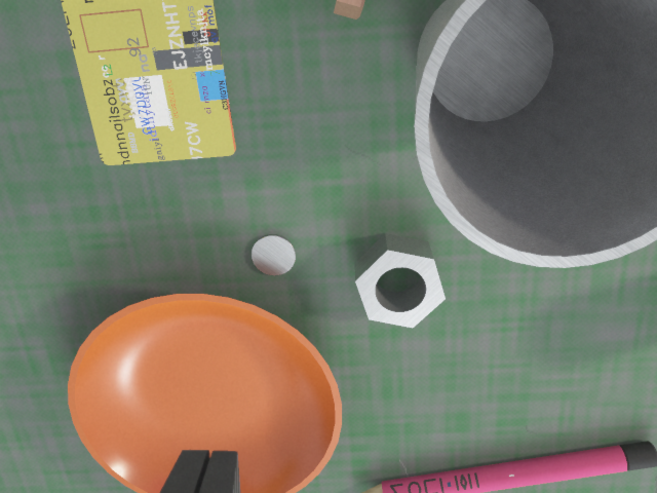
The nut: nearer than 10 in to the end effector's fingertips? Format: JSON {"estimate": true}
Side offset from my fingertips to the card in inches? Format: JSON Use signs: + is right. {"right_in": -1.9}
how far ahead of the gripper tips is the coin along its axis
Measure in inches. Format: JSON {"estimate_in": 5.6}
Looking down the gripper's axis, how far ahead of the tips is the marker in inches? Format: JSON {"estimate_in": 5.4}
